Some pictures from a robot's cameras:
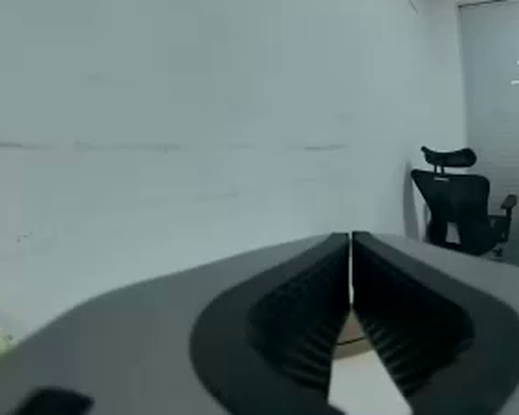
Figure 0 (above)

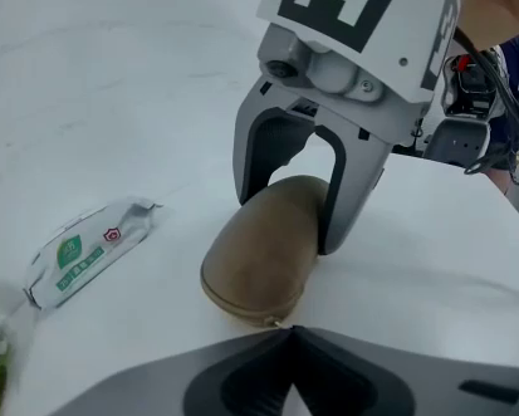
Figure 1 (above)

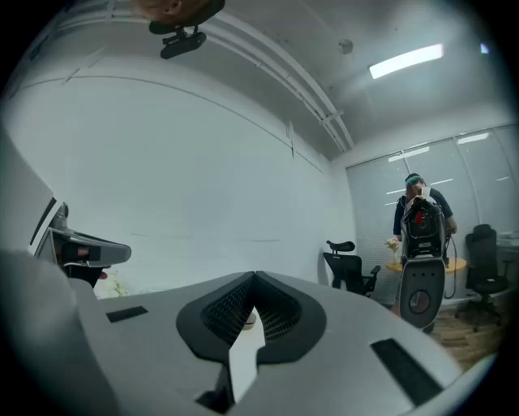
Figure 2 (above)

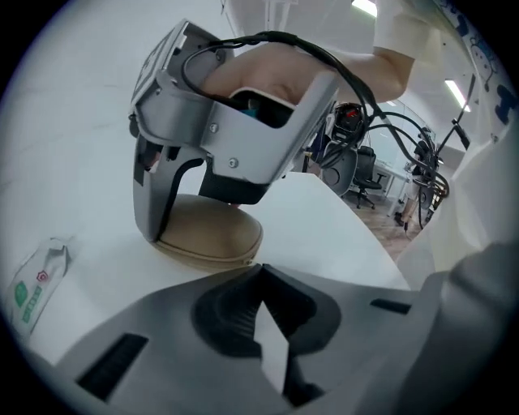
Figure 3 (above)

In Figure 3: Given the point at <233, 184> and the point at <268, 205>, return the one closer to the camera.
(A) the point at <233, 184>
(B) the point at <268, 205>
(A) the point at <233, 184>
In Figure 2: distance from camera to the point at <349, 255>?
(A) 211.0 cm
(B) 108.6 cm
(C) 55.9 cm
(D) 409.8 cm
(B) 108.6 cm
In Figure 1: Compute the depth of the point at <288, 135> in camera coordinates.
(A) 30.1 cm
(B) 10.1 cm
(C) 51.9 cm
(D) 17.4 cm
(D) 17.4 cm
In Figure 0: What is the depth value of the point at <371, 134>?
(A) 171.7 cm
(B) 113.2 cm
(B) 113.2 cm
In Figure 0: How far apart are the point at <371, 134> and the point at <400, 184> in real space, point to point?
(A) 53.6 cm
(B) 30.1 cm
(A) 53.6 cm
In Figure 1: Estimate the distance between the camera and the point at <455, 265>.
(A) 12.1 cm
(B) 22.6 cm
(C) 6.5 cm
(A) 12.1 cm
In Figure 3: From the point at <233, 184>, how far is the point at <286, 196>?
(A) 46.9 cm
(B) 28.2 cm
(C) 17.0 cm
(C) 17.0 cm
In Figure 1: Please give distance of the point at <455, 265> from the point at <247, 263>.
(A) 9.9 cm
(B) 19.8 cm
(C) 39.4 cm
(B) 19.8 cm
